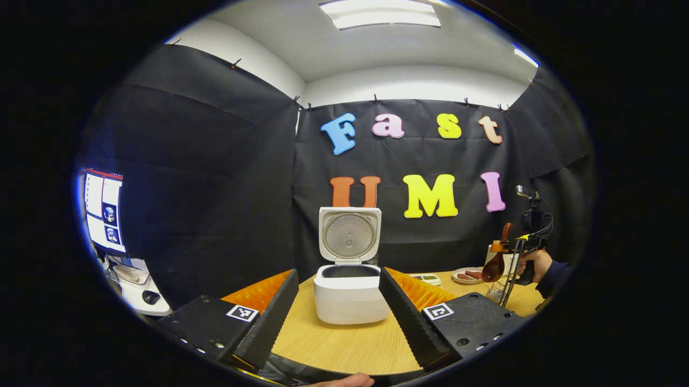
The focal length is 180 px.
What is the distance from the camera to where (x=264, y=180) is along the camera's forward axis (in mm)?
912

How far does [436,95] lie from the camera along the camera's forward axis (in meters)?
1.150

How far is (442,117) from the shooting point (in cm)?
98.8

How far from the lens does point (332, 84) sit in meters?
1.714

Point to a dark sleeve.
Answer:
[555,274]

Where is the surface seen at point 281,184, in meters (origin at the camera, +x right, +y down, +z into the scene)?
(-0.387, -0.079, 1.021)

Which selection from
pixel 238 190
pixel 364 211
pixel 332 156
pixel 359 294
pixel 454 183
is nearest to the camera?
pixel 359 294

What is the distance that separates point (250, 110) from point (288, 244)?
96.7cm

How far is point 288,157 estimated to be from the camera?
109.0cm

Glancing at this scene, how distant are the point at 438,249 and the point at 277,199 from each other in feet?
3.358

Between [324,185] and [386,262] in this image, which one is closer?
[386,262]

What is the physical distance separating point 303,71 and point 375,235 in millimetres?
2542

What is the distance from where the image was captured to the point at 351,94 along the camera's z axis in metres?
1.611

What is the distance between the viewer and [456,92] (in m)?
1.094

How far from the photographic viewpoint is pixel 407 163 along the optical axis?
101.4 cm

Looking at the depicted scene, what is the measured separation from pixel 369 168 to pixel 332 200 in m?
0.328

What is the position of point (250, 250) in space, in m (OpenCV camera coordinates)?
(-0.500, 0.329, 0.778)
